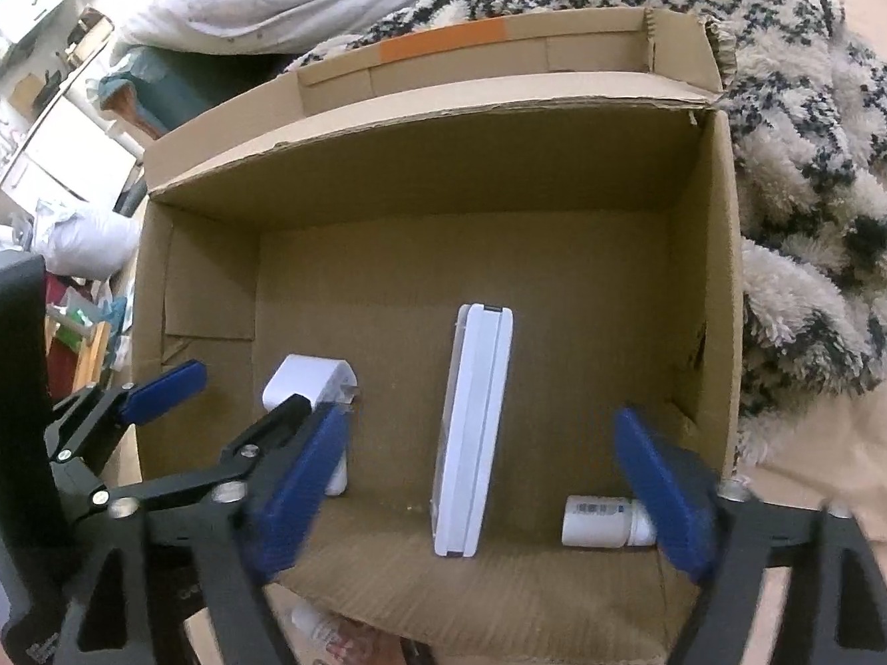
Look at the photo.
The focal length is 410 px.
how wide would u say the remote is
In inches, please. 1
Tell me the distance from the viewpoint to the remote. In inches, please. 7
